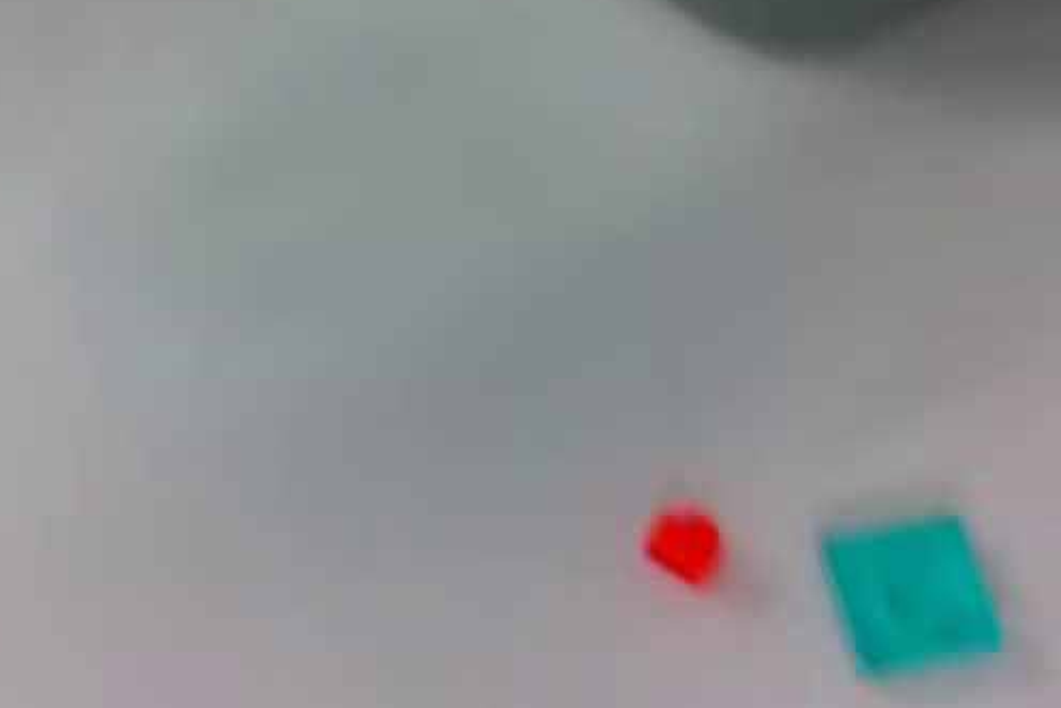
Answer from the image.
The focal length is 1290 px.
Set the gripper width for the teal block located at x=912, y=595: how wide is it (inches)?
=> Roughly 1.4 inches.
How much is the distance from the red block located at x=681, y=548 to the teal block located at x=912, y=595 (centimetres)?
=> Roughly 5.2 centimetres.
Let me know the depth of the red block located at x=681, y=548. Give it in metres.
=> Roughly 0.316 metres.
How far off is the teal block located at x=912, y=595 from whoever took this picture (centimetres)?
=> Roughly 30.2 centimetres.
